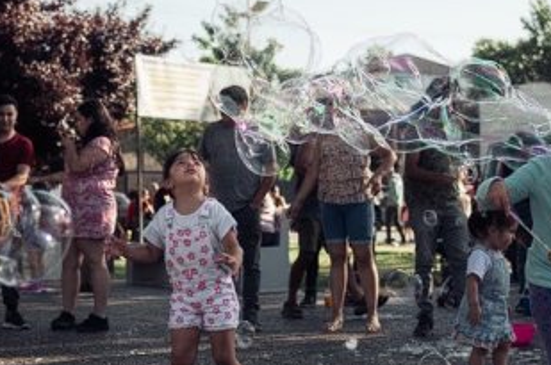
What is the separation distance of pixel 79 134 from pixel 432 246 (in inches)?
121

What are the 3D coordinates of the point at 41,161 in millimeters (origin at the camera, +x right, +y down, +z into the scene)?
(-5441, -498, 27203)

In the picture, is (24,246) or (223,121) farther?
(223,121)

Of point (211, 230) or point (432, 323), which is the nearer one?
point (211, 230)

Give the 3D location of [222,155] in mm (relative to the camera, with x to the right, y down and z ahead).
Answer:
(-440, -220, 9644)

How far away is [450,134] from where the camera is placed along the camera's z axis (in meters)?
8.79

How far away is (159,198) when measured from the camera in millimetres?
19519

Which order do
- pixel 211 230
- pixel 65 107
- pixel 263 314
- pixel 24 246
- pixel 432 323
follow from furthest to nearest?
pixel 65 107
pixel 263 314
pixel 432 323
pixel 211 230
pixel 24 246

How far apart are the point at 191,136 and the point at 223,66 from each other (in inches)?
1859

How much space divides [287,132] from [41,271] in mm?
4788

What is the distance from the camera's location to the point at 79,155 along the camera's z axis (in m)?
9.44

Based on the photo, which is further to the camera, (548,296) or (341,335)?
(341,335)

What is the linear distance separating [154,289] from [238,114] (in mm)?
5855

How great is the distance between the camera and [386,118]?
29.5ft

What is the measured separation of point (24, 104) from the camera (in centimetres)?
2680

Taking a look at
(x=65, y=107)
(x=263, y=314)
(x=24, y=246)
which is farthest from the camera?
(x=65, y=107)

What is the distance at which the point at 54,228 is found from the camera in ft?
16.4

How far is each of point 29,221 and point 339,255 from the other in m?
5.00

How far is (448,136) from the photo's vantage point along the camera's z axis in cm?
878

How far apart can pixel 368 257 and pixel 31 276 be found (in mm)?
4998

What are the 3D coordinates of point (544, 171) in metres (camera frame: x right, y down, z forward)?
(1.11, -0.05, 4.90)

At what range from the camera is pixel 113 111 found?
28616mm

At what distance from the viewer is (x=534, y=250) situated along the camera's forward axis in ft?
16.4
